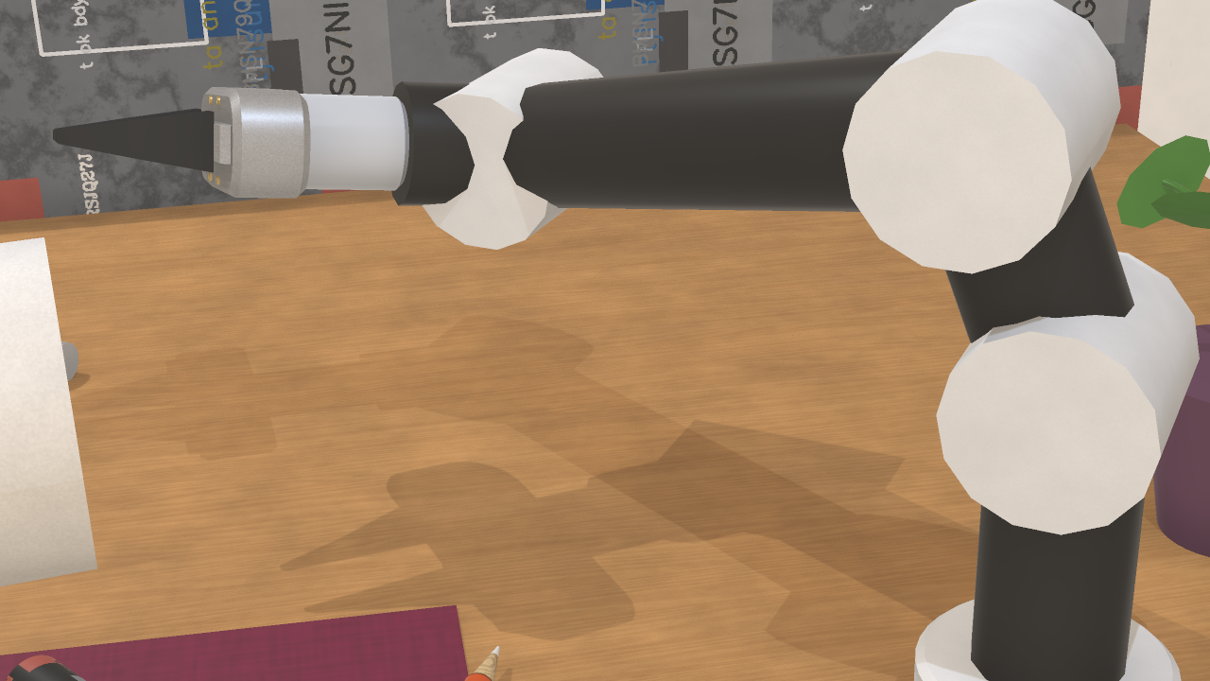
### Along the viewing direction, how far away is the point at x=14, y=487? No need to be exact. Don't use digits.
three hundred seventy-two millimetres

### Which is nearest the camera out of the point at x=1051, y=513 and the point at x=665, y=55?
the point at x=1051, y=513

### Please compute the straight-line distance between the point at x=1015, y=525 and the point at x=1005, y=658. No need to be exact. Don't use digits.
eighty-one millimetres

### For this image, determine the depth of the point at x=1015, y=525. No need to be exact. Don't use digits.
seven hundred seventy-two millimetres

### Looking at this photo, what's the depth of the point at x=1203, y=207? No need to be exact. Don't use digits.
nine hundred twenty-eight millimetres

